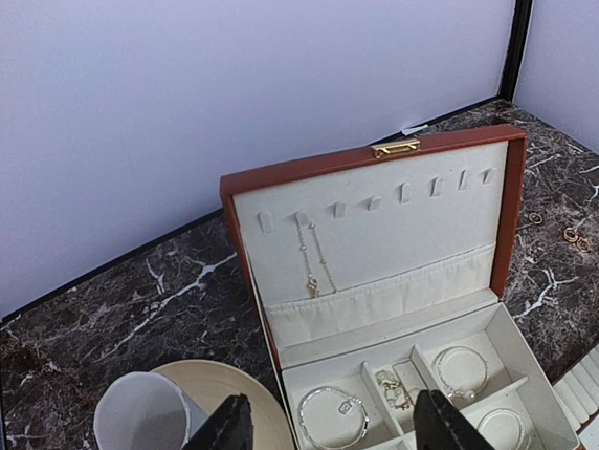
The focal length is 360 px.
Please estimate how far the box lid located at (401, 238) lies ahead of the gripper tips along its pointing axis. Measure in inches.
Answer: 7 in
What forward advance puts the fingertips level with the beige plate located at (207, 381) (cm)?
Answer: 17 cm
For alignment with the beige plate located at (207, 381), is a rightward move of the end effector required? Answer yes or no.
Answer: no
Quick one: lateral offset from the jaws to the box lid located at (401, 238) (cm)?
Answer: 6 cm right
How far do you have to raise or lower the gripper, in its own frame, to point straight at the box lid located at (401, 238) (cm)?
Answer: 4 cm down
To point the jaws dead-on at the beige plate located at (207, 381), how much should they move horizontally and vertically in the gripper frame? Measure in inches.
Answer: 5 in left and 8 in down
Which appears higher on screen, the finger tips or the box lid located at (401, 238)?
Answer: the box lid located at (401, 238)
